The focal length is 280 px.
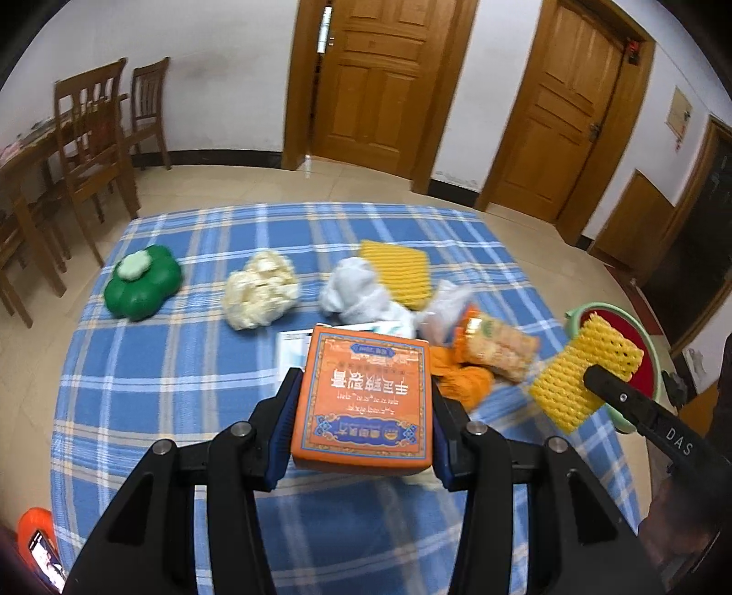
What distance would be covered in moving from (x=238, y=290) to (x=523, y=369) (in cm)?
25.5

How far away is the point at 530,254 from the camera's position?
150.5cm

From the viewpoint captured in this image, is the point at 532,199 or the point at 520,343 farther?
the point at 532,199

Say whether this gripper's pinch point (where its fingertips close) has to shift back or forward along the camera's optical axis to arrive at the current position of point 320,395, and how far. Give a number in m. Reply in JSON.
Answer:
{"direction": "back", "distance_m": 0.047}

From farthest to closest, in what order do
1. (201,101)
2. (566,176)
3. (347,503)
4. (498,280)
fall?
(566,176), (201,101), (498,280), (347,503)

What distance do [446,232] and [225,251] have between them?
0.964ft

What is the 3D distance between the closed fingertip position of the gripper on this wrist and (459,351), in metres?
0.109

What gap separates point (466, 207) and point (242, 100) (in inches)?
65.02

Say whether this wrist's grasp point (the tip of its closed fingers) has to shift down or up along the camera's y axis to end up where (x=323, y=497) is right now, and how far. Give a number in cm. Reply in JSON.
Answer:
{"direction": "down", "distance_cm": 9.2}

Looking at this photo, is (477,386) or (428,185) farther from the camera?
(428,185)

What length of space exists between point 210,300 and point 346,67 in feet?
6.328

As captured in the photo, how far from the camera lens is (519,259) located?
143.2 cm

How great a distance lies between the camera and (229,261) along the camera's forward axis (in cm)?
27.9

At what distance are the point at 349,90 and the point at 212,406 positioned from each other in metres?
2.007

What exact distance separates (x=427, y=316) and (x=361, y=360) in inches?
5.79

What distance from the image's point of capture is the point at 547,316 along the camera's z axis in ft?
0.987

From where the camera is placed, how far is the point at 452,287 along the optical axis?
26.4cm

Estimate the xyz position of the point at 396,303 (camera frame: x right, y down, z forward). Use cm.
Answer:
(3.1, 0.0, 25.5)

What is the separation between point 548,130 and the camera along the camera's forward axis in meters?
1.390

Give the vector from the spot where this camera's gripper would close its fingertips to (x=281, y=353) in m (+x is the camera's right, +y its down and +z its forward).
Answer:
(-0.058, 0.001, 0.063)

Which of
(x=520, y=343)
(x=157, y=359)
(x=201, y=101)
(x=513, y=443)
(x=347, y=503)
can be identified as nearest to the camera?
(x=513, y=443)

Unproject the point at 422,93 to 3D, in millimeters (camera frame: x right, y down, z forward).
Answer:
(381, -1325, 1394)

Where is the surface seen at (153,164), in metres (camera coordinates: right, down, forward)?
(-1.684, -1.112, 1.600)

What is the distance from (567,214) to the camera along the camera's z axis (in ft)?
5.878

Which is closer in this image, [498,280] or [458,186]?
[498,280]

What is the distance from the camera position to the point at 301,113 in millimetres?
1488

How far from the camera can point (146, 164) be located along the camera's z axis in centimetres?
158.2
